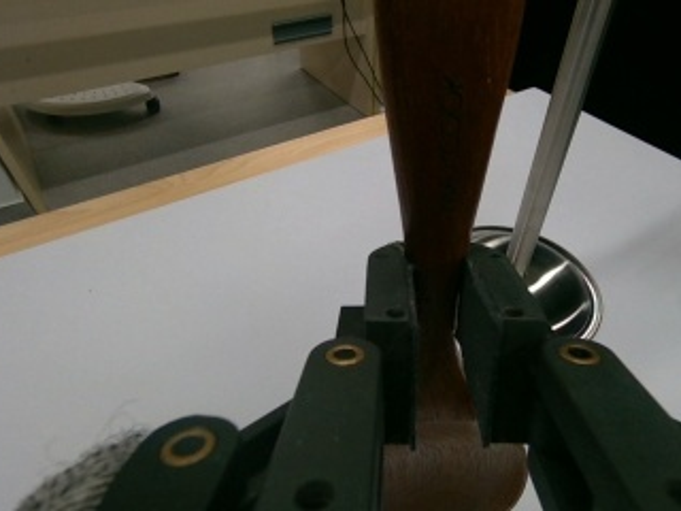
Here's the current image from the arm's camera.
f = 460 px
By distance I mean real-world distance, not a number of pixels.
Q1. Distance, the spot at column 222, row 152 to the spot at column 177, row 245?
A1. 1245 millimeters

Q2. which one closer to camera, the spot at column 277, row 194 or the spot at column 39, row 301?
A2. the spot at column 39, row 301

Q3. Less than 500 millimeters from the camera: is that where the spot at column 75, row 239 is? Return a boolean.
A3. true

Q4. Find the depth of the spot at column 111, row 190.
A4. 1448 millimeters

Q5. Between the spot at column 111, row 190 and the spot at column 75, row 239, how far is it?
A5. 1133 millimeters

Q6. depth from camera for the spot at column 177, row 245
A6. 414 millimeters

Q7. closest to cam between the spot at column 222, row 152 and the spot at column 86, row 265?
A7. the spot at column 86, row 265

